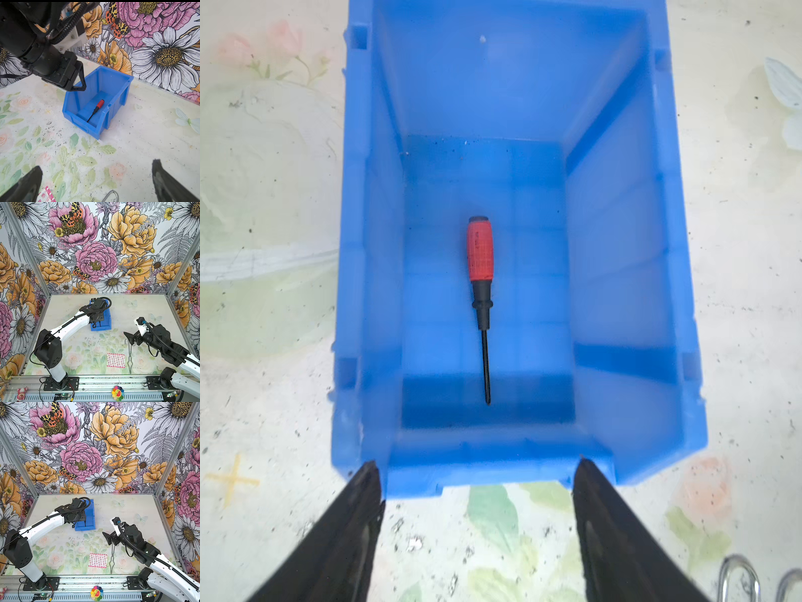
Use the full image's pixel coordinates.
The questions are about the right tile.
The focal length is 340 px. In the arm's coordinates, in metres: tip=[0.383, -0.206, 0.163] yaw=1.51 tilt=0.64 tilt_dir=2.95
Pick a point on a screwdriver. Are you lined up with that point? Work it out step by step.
Screwdriver: pixel (480, 292)
Going straight down, the gripper lands at: (455, 405)
Gap right in the image ≈ 0.016 m
Gap up in the image ≈ 0.072 m
Image right, in the arm's axes = (cos(yaw), sin(yaw)) = (cos(1.51), sin(1.51)) = (0.061, 0.998)
Image up, in the arm's axes = (-sin(yaw), cos(yaw)) = (-0.998, 0.061)
Move = gap right × image right + gap up × image up = 0.016 × (0.061, 0.998) + 0.072 × (-0.998, 0.061) = (-0.071, 0.020) m
New position = tip + move = (0.383, -0.206) + (-0.071, 0.020) = (0.312, -0.186) m
Distance to move = √((-0.071)² + 0.020²) = 0.074 m
Lined up (within 0.02 m)? 0.074 ≥ 0.02, so no
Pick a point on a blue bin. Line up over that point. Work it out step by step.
Blue bin: pixel (630, 208)
Going straight down, the gripper lands at: (455, 405)
Gap right in the image ≈ 0.087 m
Gap up in the image ≈ 0.103 m
Image right, in the arm's axes = (cos(yaw), sin(yaw)) = (cos(1.51), sin(1.51)) = (0.061, 0.998)
Image up, in the arm's axes = (-sin(yaw), cos(yaw)) = (-0.998, 0.061)
Move = gap right × image right + gap up × image up = 0.087 × (0.061, 0.998) + 0.103 × (-0.998, 0.061) = (-0.097, 0.093) m
New position = tip + move = (0.383, -0.206) + (-0.097, 0.093) = (0.286, -0.113) m
Distance to move = √((-0.097)² + 0.093²) = 0.134 m
Lined up before moving (within 0.02 m)? 0.134 ≥ 0.02, so no
